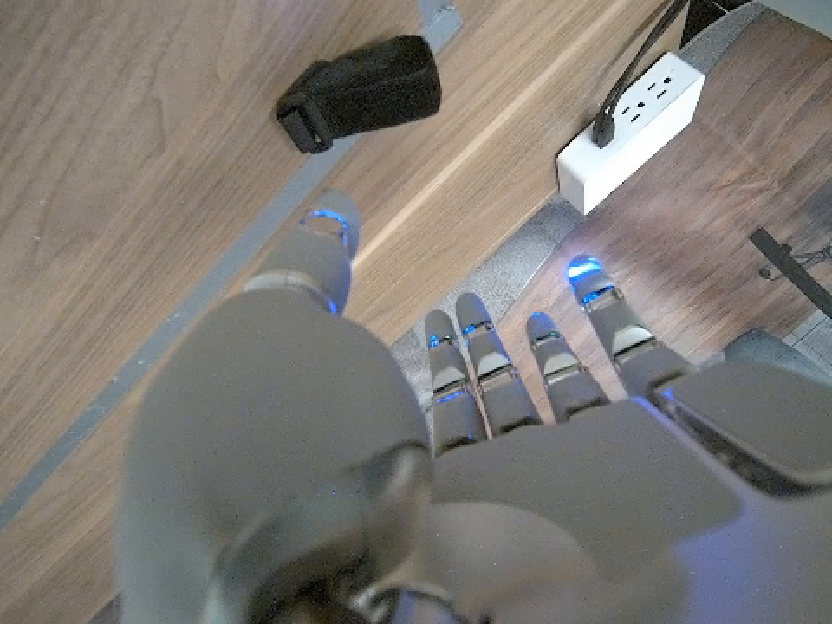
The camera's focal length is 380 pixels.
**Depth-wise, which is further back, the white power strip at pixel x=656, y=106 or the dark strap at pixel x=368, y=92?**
That would be the white power strip.

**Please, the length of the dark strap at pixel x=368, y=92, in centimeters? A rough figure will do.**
Best guess, 9 centimeters.

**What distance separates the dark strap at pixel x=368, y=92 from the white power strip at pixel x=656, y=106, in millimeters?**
About 324 millimeters, straight-line.

